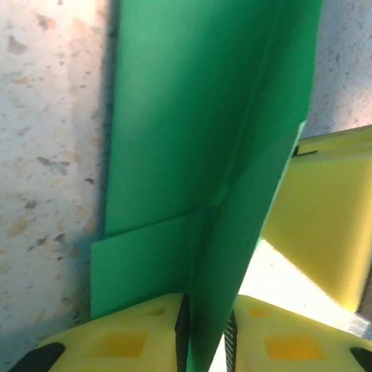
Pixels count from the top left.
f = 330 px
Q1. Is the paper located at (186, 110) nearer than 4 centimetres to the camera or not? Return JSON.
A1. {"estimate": false}

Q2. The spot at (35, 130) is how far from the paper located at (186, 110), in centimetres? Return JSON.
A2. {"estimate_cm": 3.7}

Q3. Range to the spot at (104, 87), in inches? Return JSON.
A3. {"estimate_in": 2.9}

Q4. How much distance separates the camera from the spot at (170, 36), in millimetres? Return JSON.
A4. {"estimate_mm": 78}

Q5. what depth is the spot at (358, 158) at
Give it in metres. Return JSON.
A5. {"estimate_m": 0.067}

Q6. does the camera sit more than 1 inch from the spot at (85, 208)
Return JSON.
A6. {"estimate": true}

